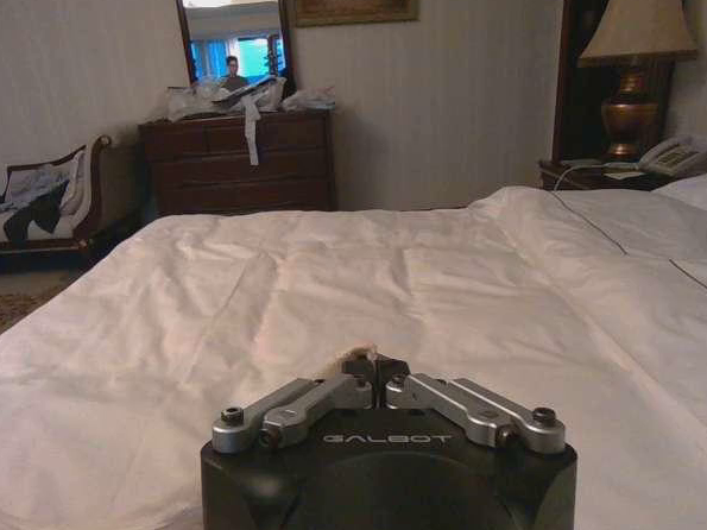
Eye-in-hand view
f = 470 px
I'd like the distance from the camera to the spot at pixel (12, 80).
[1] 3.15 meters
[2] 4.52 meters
1
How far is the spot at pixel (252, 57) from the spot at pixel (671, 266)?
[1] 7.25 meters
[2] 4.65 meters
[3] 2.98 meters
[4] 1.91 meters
3
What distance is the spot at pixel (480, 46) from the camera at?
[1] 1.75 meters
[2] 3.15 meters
2
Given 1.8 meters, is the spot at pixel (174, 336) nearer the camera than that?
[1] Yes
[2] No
1
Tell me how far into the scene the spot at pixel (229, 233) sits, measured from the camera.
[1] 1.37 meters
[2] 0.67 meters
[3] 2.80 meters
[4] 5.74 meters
1
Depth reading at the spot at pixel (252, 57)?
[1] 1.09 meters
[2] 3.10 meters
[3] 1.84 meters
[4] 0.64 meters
2
